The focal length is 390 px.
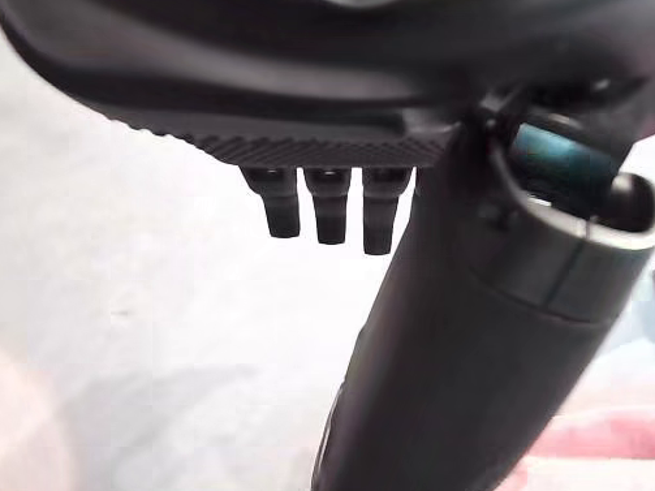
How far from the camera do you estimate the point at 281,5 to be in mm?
41

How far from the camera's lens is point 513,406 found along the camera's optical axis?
6.0 cm

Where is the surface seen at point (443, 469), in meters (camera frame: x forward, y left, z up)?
(0.072, -0.022, -0.044)

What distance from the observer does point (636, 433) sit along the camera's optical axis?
22.3cm

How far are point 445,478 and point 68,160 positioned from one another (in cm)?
56.7

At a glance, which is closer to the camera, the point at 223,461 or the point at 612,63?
the point at 612,63

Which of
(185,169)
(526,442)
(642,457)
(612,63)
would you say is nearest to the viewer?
(612,63)

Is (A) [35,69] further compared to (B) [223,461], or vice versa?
(B) [223,461]

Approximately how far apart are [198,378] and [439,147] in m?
0.386

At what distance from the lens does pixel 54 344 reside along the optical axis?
444 mm

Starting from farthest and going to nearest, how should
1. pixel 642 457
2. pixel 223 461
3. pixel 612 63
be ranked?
pixel 223 461, pixel 642 457, pixel 612 63

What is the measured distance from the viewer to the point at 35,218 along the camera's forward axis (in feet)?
1.640

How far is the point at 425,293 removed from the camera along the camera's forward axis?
6.0 centimetres

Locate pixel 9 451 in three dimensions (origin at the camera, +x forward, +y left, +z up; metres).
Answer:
(0.424, 0.330, -0.216)

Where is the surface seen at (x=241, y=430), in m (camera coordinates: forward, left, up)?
(0.359, 0.079, -0.170)

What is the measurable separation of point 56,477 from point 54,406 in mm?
69

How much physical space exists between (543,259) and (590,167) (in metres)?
0.012

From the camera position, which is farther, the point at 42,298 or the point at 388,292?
the point at 42,298

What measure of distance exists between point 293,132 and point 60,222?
529mm

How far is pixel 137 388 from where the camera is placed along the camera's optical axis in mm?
402

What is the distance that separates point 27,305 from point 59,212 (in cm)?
11.0

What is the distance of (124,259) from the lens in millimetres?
449

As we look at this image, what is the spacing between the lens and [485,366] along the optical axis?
5.8 centimetres
